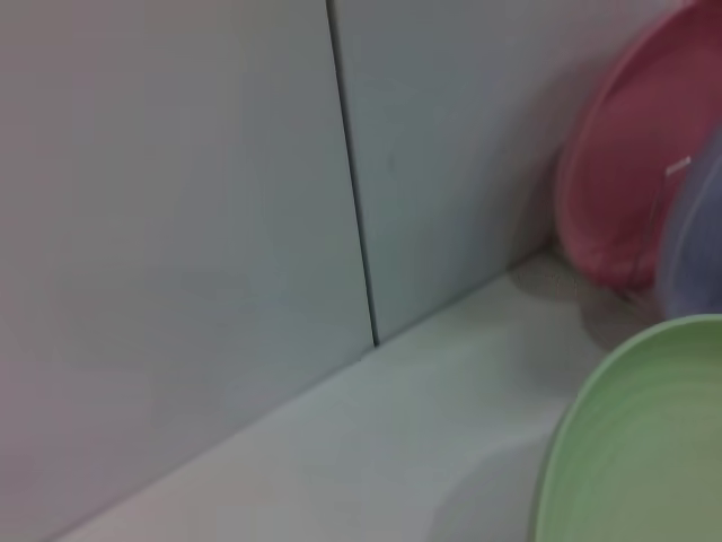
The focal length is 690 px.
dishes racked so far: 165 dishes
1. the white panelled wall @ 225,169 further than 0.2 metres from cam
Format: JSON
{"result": true}
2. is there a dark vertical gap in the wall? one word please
yes
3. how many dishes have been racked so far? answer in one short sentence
165 dishes have been racked so far.
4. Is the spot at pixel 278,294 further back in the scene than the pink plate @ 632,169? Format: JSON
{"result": false}
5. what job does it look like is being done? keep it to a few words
maybe handling or sorting dishes
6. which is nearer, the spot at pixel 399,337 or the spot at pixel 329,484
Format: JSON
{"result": "spot at pixel 329,484"}
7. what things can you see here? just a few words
round colored dishes, white surface, pale wall
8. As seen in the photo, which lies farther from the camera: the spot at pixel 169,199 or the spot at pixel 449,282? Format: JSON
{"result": "spot at pixel 449,282"}
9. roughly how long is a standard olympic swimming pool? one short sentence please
an olympic swimming pool is 50 metres long.
